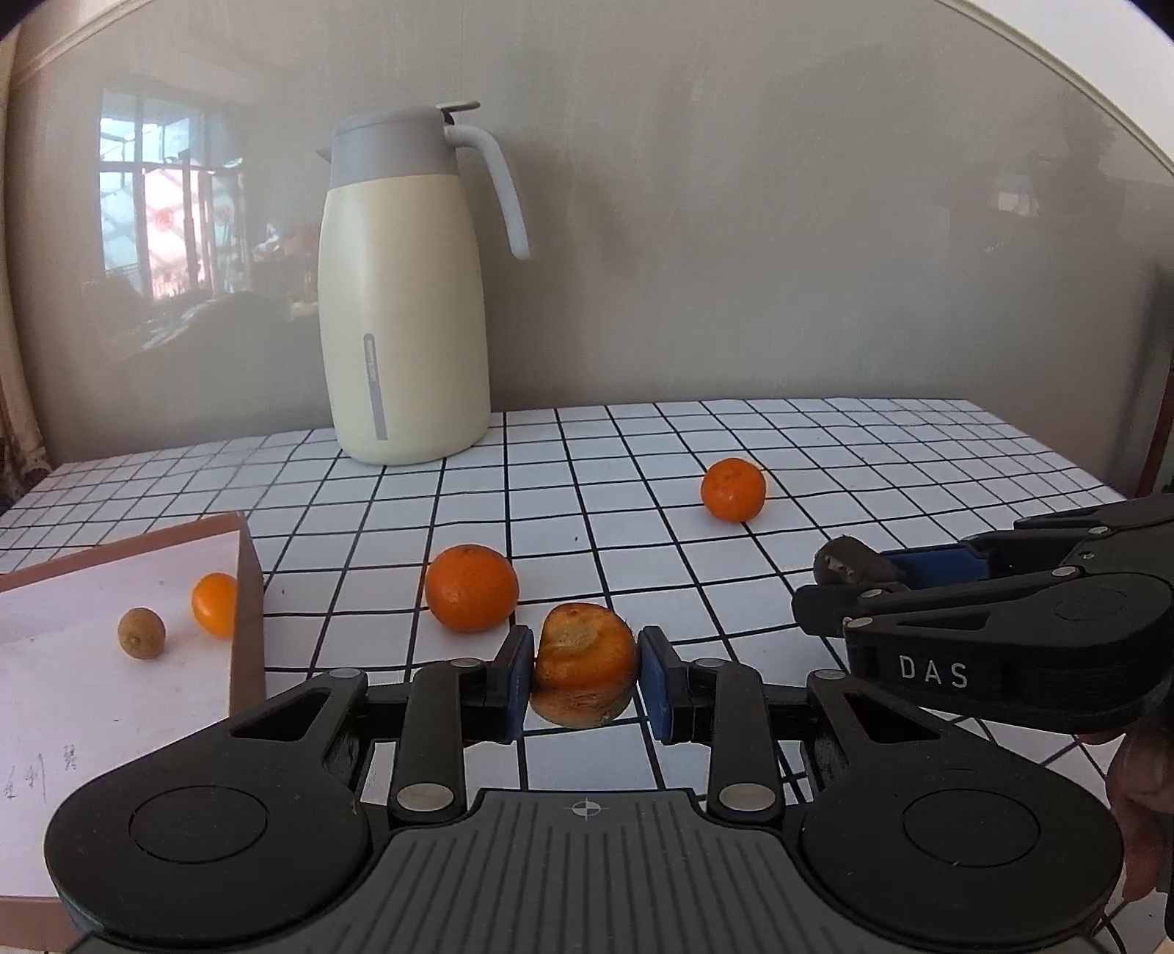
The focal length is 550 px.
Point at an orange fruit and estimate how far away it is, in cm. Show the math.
Location: (470, 584)
Opposite edges: (425, 588), (518, 588)
Size in pixels = 518 - 425 = 93 px
Real size: about 4.2 cm
Distance from the camera = focal length * real size / size in pixels = 550 * 4.2 / 93 = 24.8 cm
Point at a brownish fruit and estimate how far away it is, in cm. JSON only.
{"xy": [140, 627], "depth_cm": 19.7}
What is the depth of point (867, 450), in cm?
43.1
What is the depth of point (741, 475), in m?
0.315
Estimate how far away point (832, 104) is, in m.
0.420
